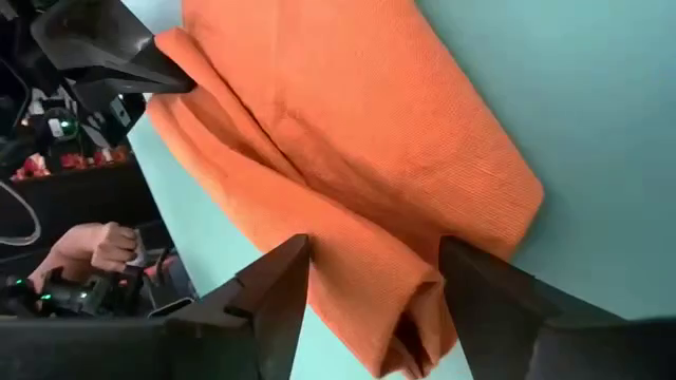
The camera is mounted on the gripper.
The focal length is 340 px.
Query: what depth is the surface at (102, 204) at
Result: 197.5 cm.
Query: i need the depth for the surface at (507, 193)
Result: 9.7 cm.
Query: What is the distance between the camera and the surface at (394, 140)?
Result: 12.2 cm.
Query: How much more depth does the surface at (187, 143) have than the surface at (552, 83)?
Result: 11.6 cm.
